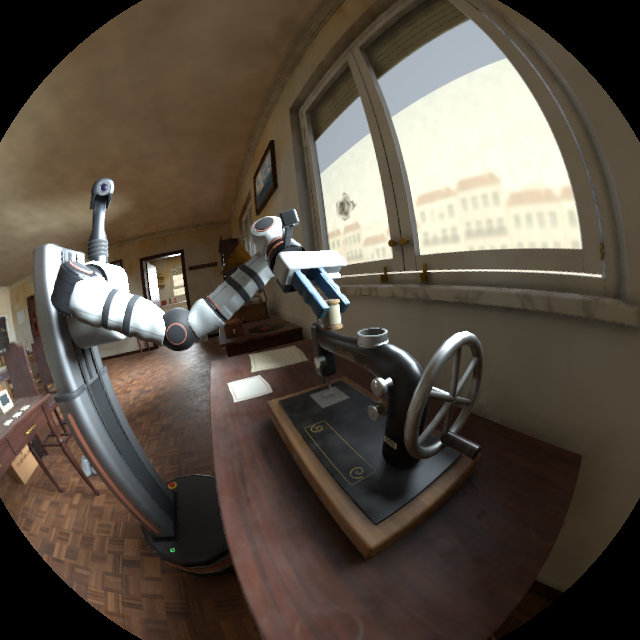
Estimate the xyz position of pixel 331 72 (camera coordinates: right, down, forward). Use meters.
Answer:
(0.062, -1.329, 0.639)

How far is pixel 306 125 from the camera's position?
0.997 metres

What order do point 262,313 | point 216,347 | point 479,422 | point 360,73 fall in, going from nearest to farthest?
point 479,422 → point 360,73 → point 262,313 → point 216,347

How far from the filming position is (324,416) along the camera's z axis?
0.420 m

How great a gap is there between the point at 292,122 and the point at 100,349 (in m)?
5.992

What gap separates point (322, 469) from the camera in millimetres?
285

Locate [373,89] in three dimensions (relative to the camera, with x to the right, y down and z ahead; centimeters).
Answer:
(21.2, -91.3, 51.0)

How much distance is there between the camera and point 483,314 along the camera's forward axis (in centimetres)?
40.7

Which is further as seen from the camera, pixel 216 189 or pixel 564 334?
pixel 216 189

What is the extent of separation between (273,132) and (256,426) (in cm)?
197.9

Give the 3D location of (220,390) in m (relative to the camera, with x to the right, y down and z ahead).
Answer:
(-0.347, 0.246, 0.689)

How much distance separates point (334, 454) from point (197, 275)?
514.6 centimetres

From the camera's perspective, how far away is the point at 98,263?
31.3 centimetres

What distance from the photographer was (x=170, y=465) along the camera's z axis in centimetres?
101.1

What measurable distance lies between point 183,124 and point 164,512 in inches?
104.92

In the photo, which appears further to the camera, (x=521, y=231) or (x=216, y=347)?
(x=216, y=347)

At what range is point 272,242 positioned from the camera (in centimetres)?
35.7

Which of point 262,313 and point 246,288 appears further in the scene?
point 262,313

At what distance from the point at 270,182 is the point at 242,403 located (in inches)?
63.49

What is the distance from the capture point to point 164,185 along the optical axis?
211.0cm

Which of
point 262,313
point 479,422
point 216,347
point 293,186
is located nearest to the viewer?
point 479,422

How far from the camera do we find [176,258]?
672.6cm

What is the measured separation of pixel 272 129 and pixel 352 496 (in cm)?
215.9
